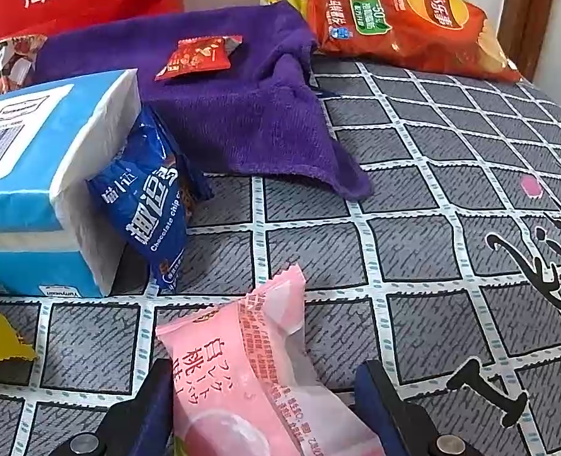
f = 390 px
Work out which of the surface at (x=189, y=279) and the surface at (x=193, y=69) is closer to the camera. Use a full sentence.
From the camera's viewpoint, the closer of the surface at (x=189, y=279) and the surface at (x=193, y=69) is the surface at (x=189, y=279).
Work out which of the surface at (x=551, y=427) and the surface at (x=87, y=289) is closer to the camera. Use a full sentence.
From the camera's viewpoint, the closer of the surface at (x=551, y=427) and the surface at (x=87, y=289) is the surface at (x=551, y=427).
Work out which of the surface at (x=202, y=371) and the surface at (x=8, y=128) is closer to the camera. Use a full sentence.
From the camera's viewpoint, the closer of the surface at (x=202, y=371) and the surface at (x=8, y=128) is the surface at (x=202, y=371).
Can you tell how far the surface at (x=34, y=429) is from the camera? Use a full sentence.
Along the camera's viewing axis, the surface at (x=34, y=429) is 97 mm out.
